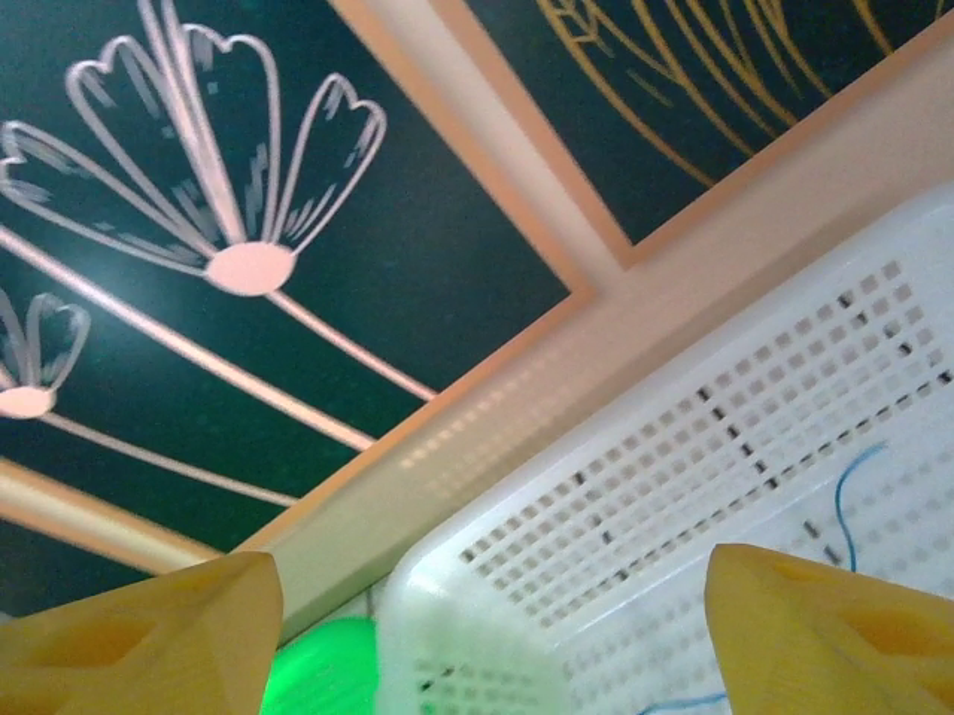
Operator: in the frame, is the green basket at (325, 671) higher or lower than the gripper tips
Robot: Lower.
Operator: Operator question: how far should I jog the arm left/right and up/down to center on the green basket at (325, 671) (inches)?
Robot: 3.5 in to the left and 9.2 in down.
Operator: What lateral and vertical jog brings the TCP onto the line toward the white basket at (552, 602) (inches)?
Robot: 1.6 in to the right and 7.7 in down.
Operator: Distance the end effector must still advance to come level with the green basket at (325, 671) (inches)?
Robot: 6.0 in.
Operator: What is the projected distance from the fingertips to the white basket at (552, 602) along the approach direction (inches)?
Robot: 6.6 in.
